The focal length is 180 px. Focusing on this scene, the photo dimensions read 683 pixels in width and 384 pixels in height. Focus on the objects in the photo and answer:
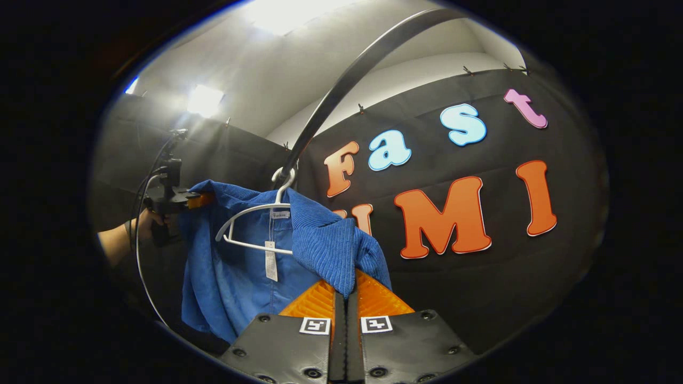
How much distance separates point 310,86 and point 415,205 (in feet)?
7.730

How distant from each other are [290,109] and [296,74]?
69.0 centimetres

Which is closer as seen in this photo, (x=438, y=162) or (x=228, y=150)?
(x=438, y=162)

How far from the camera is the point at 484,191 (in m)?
0.462

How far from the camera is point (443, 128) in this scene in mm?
613

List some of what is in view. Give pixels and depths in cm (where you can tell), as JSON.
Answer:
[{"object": "blue garment", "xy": [240, 266]}, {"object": "white hanger", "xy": [251, 224]}, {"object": "black rail", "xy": [341, 90], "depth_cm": 14.8}]

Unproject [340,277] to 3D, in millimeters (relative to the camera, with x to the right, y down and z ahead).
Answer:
(-2, 66, 108)

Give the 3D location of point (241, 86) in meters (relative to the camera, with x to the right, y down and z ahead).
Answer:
(-1.420, -1.749, 1.583)

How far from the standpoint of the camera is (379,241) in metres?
0.740

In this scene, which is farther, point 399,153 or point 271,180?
point 271,180

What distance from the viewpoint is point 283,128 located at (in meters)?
2.456

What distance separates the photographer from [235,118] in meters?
2.079

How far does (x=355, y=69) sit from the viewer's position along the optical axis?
0.122 metres

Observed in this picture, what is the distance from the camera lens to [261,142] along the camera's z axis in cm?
116.3

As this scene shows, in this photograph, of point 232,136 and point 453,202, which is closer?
point 453,202

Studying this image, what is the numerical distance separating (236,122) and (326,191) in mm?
2420

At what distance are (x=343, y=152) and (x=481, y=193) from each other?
0.803 metres

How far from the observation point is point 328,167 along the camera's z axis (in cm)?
108.2
